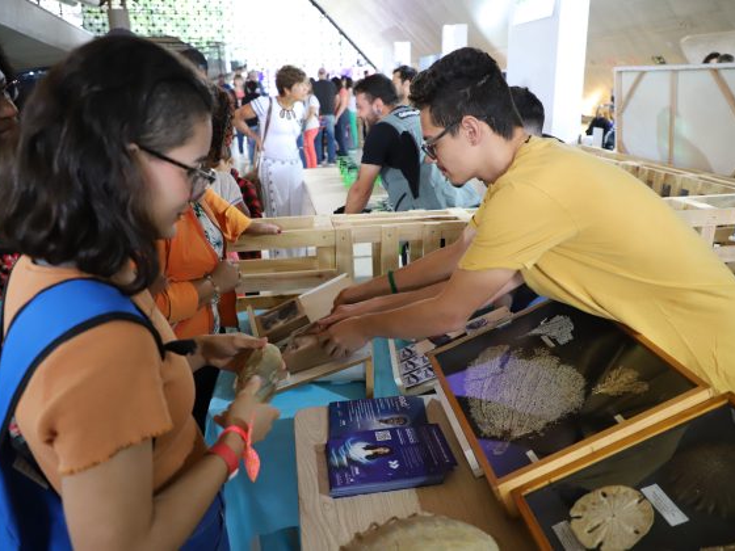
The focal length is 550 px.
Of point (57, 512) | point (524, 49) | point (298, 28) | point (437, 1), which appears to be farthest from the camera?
point (298, 28)

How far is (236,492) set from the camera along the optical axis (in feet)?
4.13

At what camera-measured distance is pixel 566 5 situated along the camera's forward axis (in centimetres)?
457

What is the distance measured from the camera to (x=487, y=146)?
4.57ft

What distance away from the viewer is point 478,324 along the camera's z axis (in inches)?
64.6

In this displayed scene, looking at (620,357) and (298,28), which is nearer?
(620,357)

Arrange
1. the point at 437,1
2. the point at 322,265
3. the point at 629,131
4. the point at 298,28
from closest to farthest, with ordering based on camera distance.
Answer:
the point at 322,265
the point at 629,131
the point at 437,1
the point at 298,28

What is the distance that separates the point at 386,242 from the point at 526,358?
1.12 meters

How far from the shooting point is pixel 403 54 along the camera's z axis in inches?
576

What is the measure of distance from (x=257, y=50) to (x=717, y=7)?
19282 millimetres

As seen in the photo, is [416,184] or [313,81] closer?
[416,184]

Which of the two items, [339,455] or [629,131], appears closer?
[339,455]

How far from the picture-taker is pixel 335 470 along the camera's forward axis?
105 centimetres

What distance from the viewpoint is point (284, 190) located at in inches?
193

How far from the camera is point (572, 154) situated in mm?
1257

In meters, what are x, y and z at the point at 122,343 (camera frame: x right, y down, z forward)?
(-0.28, 0.08, 0.63)

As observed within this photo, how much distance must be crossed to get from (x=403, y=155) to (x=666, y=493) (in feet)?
8.05

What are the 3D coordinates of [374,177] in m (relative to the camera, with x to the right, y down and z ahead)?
(0.04, -0.55, 3.10)

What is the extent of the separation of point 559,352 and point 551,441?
25 cm

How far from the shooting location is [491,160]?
1404 mm

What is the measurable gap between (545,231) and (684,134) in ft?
9.16

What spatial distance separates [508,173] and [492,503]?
0.69 meters

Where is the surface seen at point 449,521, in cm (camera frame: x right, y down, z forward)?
(12, 36, 81)
